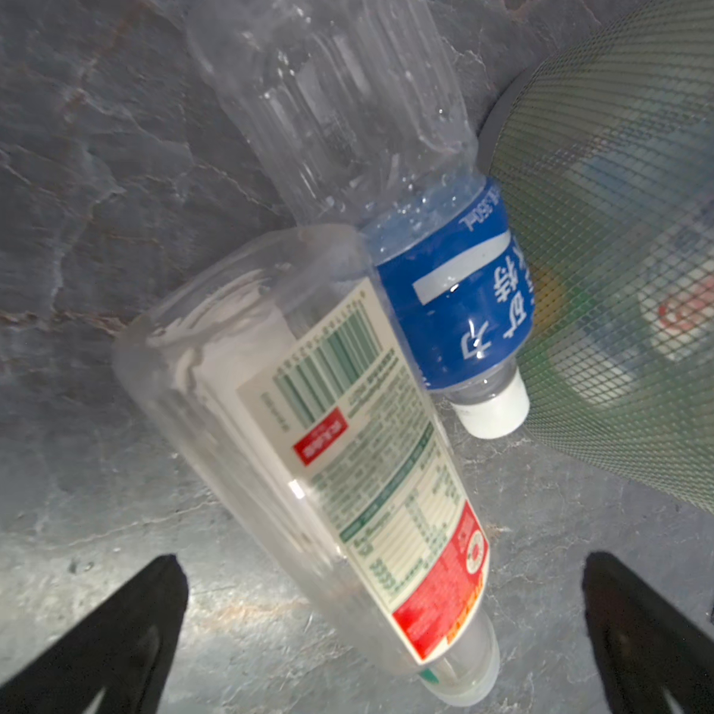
From the camera's view, is my hand to the right of the blue label at pixel x=451, y=296? (yes/no)
no
in the photo, does the blue label at pixel x=451, y=296 have to go down or up to get to the red-and-white label at pixel x=353, y=463?
down
Does a 0.08 metres forward stroke of the gripper carry the fingertips past the blue label at pixel x=451, y=296? (yes/no)
yes
